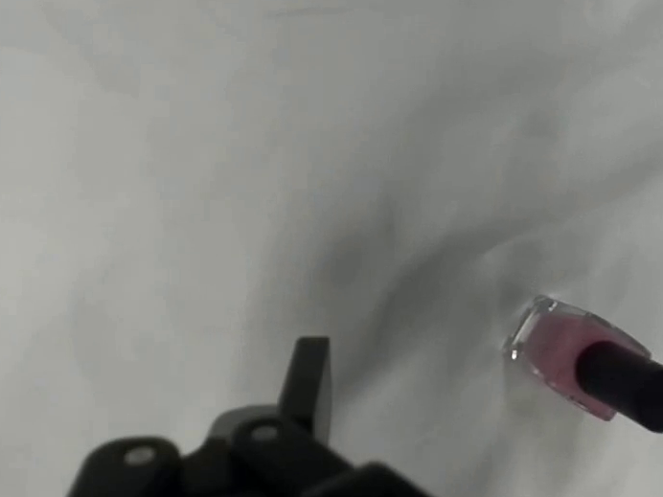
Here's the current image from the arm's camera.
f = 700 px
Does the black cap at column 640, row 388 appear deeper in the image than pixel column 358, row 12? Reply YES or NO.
NO
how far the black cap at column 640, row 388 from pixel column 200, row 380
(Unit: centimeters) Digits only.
14.4
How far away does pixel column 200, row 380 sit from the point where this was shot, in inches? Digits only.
9.7
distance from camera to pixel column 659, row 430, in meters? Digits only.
0.180
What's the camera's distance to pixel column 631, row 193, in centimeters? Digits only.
25.1
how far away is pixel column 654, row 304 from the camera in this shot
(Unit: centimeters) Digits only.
25.5
